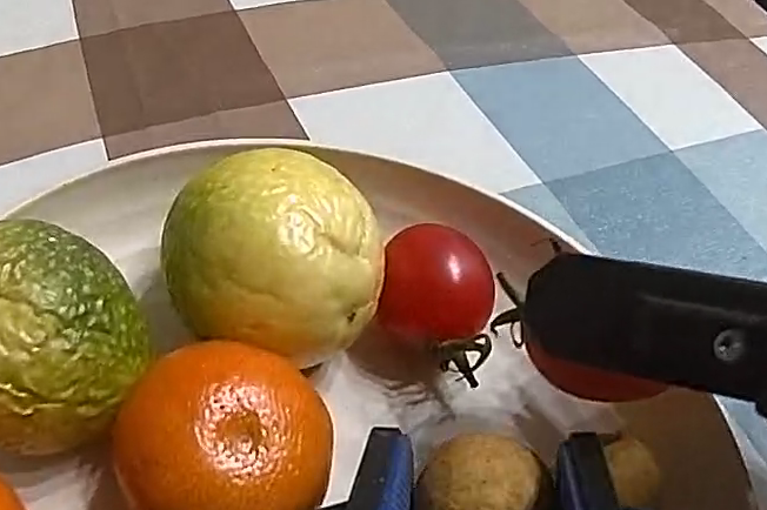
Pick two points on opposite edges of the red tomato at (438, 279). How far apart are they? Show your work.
Real size: about 3.2 cm
Endpoints: (431, 346), (445, 226)
Apparent size = sqrt((445 - 431)^2 + (346 - 226)^2) = 121 px
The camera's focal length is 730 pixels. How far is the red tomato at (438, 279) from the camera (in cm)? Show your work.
Distance from the camera = focal length * real size / apparent size = 730 * 3.2 / 121 = 19.3 cm
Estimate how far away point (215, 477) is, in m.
0.127
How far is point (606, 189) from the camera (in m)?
0.279
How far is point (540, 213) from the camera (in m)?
0.260
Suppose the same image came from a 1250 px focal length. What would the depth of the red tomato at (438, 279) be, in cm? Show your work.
Distance from the camera = focal length * real size / apparent size = 1250 * 3.2 / 121 = 33.1 cm
